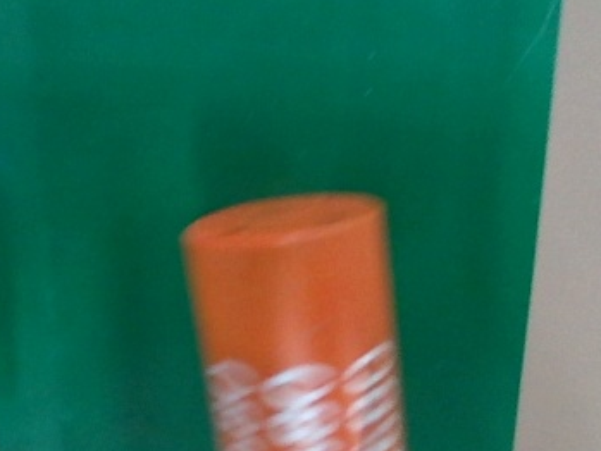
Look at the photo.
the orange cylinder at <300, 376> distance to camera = 0.157 metres
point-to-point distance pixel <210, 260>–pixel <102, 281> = 0.031 metres
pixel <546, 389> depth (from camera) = 0.288 metres
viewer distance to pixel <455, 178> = 0.181 metres
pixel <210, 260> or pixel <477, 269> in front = pixel <210, 260>
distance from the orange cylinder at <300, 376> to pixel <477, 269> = 0.061 metres
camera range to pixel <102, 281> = 0.164 metres
